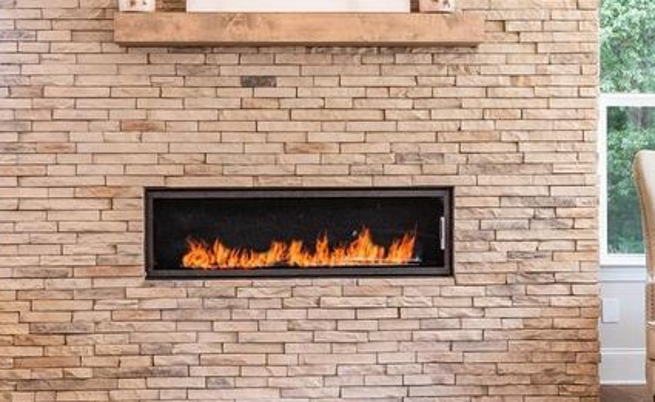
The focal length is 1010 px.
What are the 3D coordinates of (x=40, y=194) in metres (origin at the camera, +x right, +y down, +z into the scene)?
(-1.20, -0.03, 4.19)

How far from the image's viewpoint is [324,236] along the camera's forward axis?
431cm

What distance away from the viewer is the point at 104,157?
4.20 meters

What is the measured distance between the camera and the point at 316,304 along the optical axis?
425cm

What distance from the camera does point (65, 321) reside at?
13.8 feet

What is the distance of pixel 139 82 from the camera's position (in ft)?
13.8

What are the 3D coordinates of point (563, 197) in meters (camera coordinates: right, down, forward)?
(1.00, -0.02, 4.32)

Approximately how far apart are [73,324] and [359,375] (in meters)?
1.21

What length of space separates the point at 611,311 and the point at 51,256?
8.51ft

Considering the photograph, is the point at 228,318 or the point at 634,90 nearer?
the point at 228,318

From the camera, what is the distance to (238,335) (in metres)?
4.23

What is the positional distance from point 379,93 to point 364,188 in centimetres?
41

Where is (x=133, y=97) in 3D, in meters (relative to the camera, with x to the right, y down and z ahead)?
(-0.81, -0.43, 4.20)

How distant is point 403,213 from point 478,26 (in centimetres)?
84

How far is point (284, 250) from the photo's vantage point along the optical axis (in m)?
4.30

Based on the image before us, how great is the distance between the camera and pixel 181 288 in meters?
4.22

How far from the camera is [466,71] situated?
428cm

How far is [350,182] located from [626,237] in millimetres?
1544

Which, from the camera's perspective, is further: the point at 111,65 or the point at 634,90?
the point at 634,90

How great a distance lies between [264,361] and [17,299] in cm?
106
